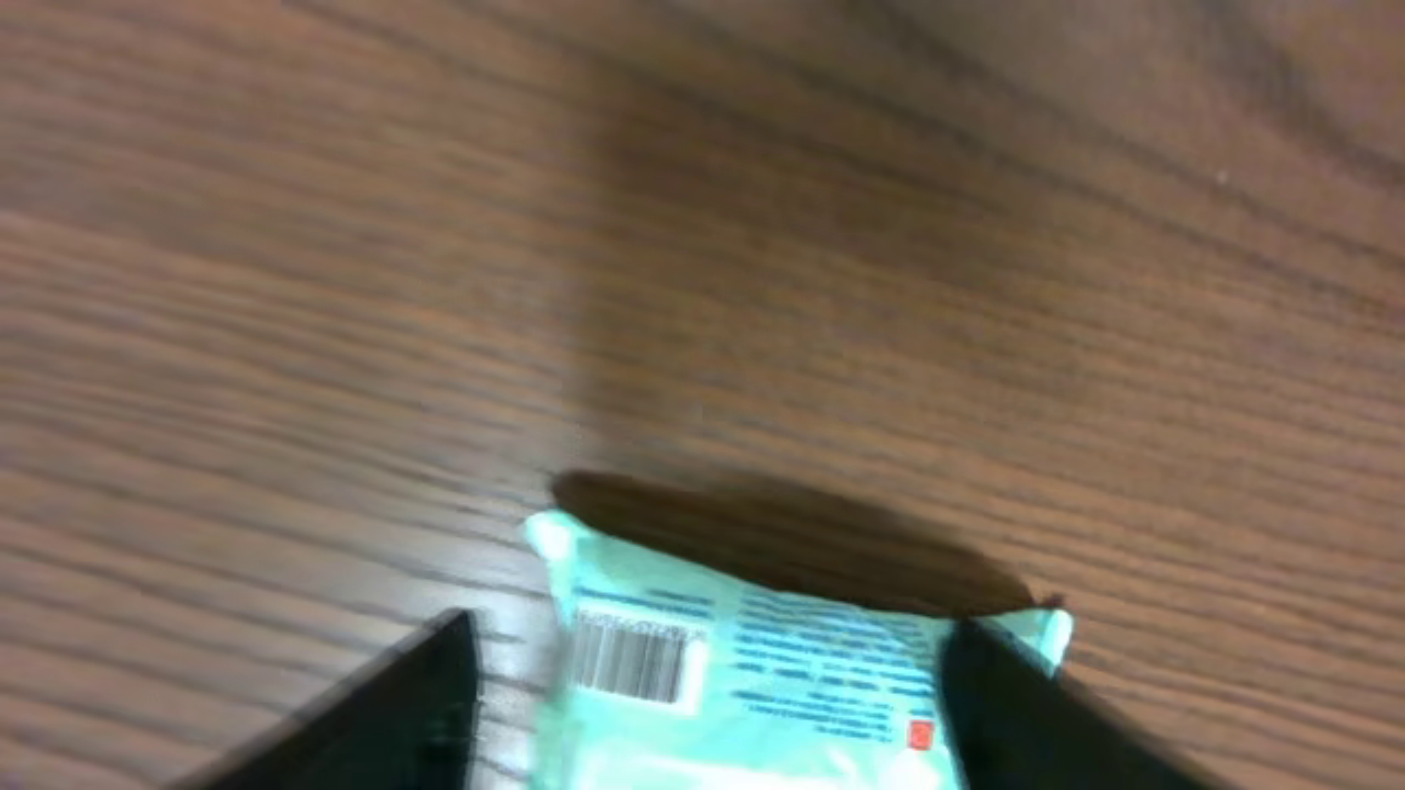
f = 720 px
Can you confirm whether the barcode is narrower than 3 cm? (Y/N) Y
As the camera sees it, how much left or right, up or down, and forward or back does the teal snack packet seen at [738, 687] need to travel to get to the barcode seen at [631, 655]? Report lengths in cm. 2.0 cm to the left / 0.6 cm up / 0.1 cm forward
